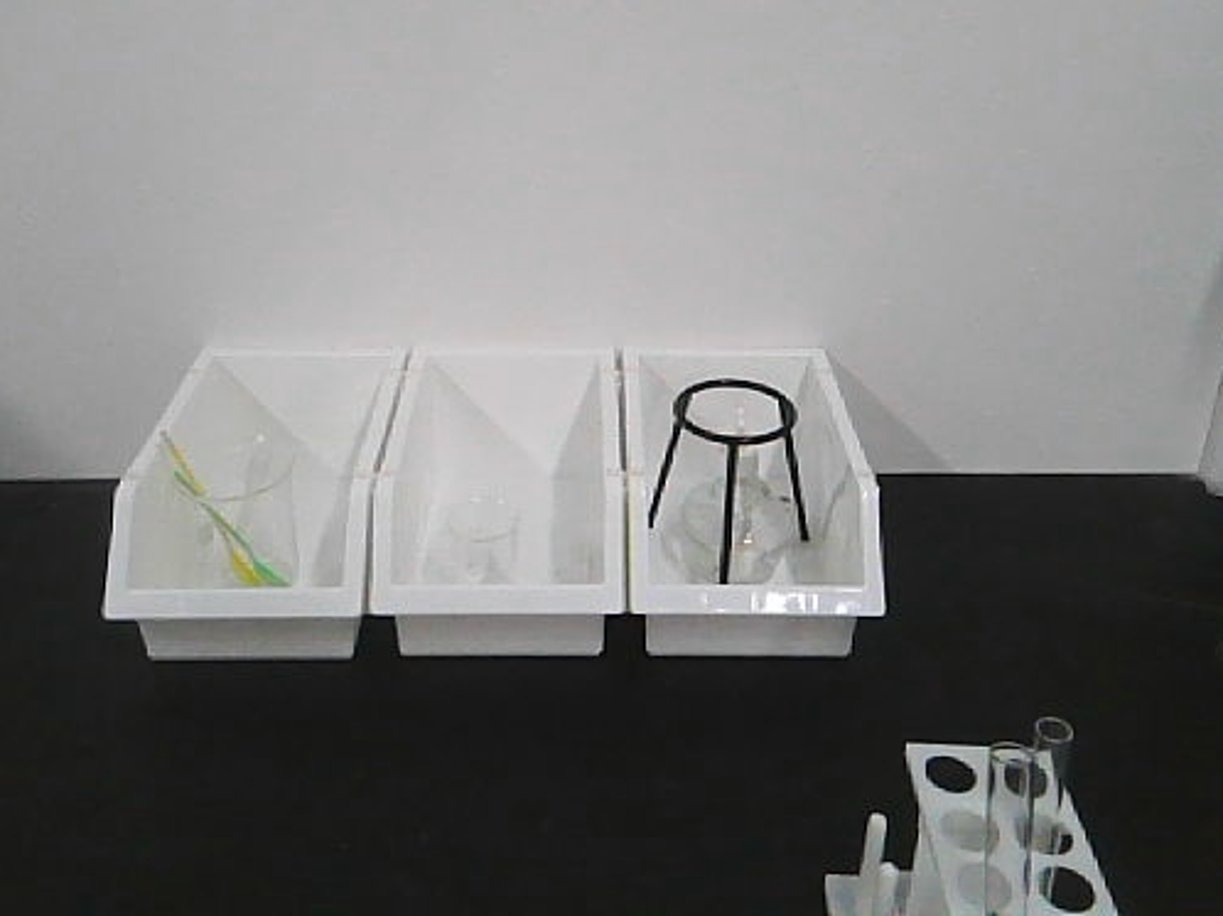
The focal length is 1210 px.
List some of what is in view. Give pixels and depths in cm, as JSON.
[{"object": "clear glass beaker", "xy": [241, 475], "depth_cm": 92.8}, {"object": "small clear glass dish", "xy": [477, 541], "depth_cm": 85.4}]
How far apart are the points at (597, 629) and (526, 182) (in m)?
0.32
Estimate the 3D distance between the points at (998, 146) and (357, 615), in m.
0.54
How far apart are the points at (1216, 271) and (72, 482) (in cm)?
89.5
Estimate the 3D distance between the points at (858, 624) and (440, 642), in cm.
26.1
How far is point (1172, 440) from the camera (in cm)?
95.6
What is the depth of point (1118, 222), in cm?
88.7
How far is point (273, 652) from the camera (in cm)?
76.6
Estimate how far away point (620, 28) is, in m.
0.82
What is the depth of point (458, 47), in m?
0.82
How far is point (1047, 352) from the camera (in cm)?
92.4
